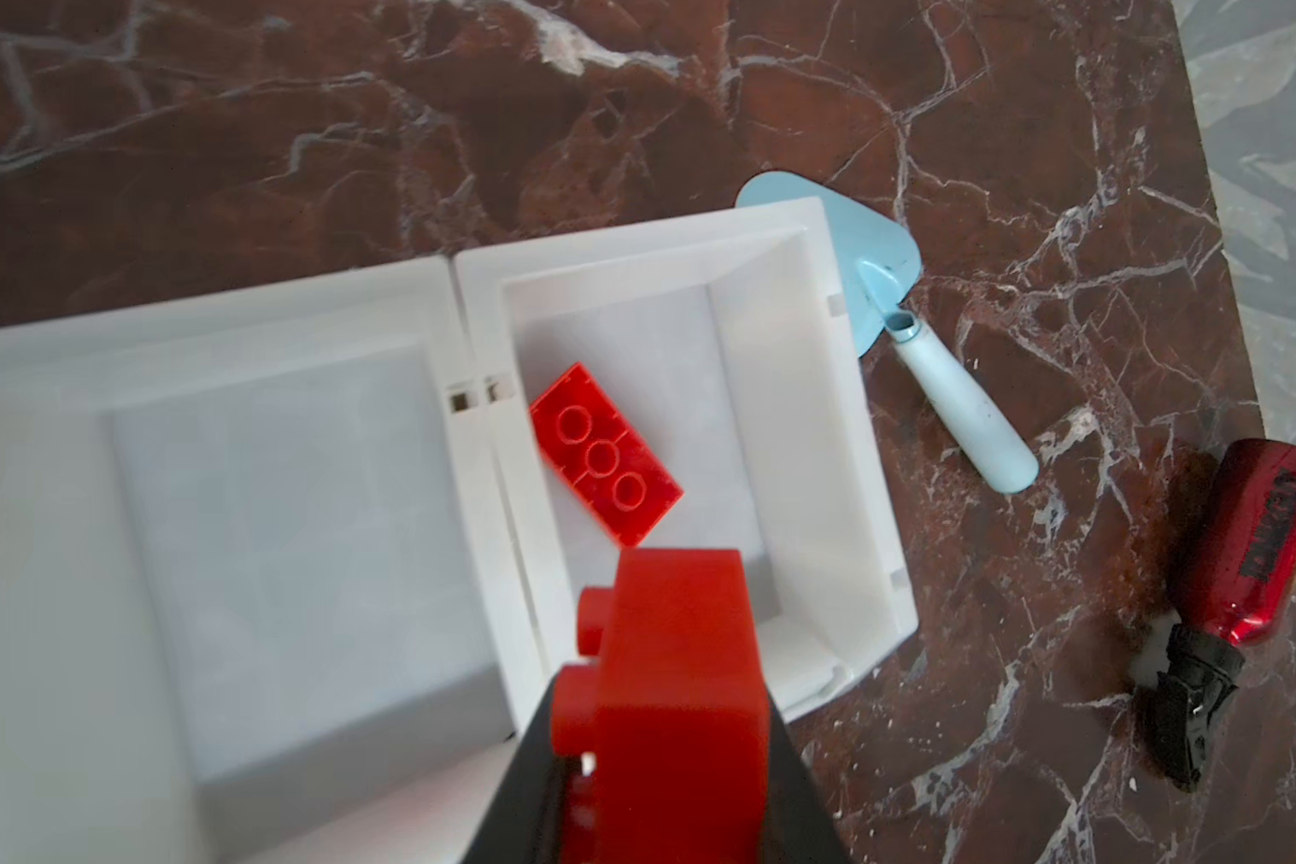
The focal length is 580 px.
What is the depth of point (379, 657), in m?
0.206
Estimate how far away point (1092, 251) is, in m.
0.351
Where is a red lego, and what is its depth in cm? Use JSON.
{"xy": [602, 457], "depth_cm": 21.7}
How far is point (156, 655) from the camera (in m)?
0.183
